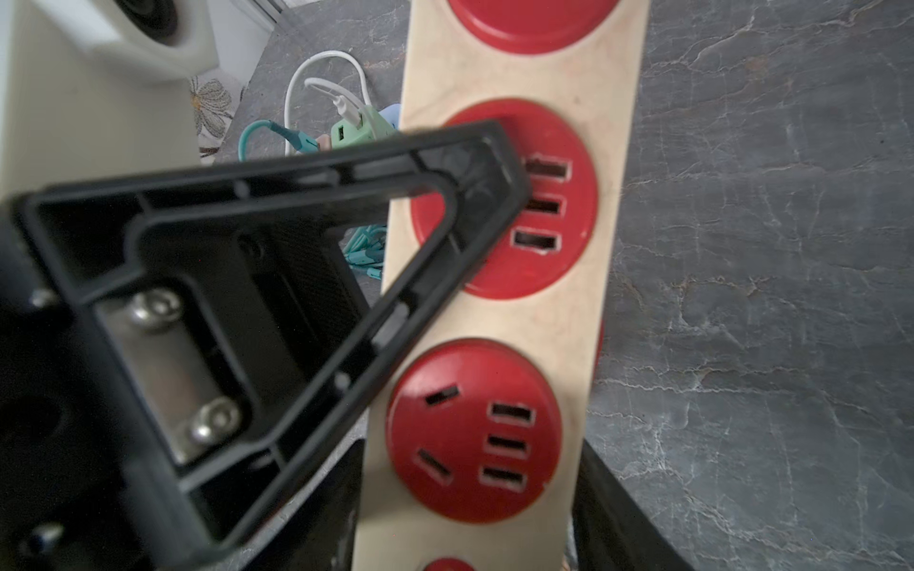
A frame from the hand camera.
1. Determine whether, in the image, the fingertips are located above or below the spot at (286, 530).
Above.
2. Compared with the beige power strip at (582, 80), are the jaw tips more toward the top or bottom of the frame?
Bottom.
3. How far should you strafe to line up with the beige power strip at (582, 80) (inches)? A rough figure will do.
1 in to the right.
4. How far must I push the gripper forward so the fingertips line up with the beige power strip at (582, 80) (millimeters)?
About 10 mm.
